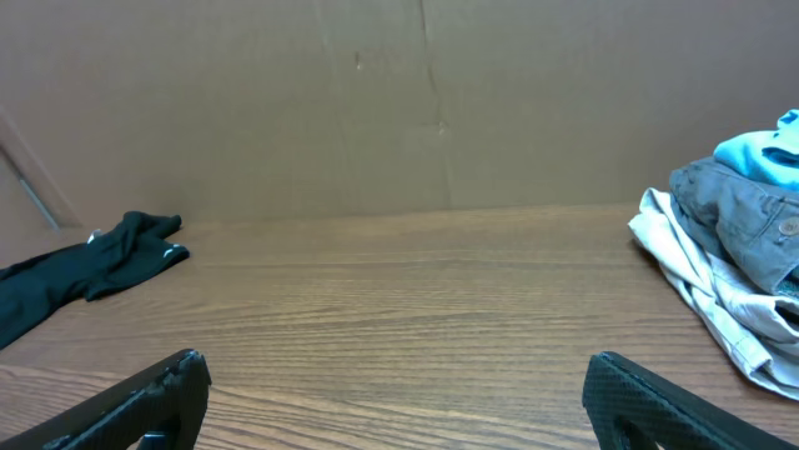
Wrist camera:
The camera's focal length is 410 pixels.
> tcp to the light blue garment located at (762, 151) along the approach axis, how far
~27.3 centimeters
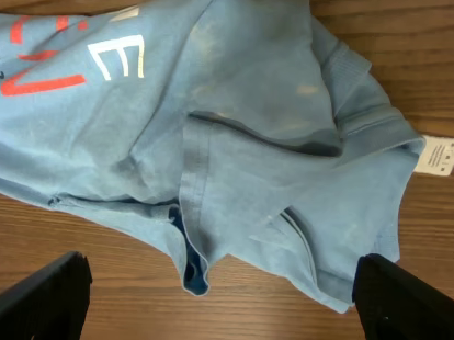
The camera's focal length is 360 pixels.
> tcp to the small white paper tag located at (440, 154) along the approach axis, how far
~12.5 centimeters
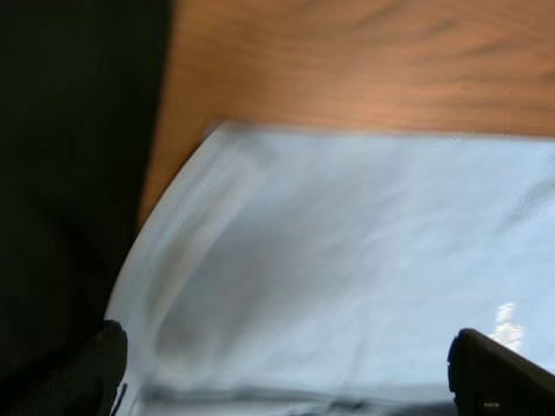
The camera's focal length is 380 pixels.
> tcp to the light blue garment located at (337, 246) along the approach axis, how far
~11.6 centimeters
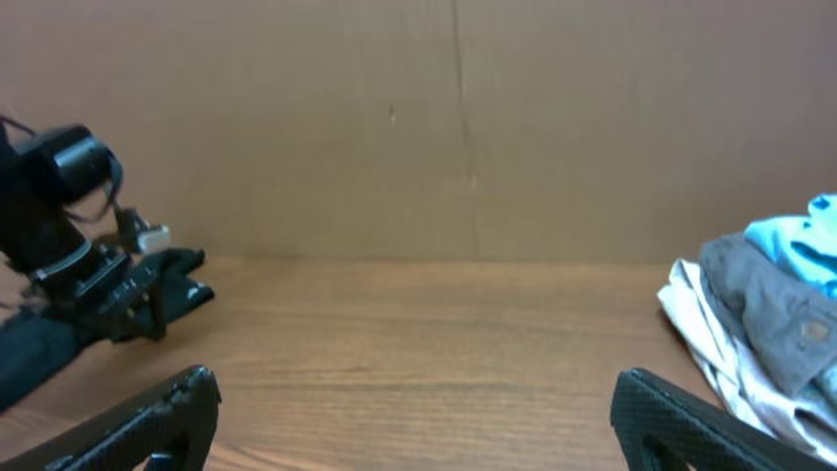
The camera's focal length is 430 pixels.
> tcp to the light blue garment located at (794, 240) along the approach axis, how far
~26.6 centimeters
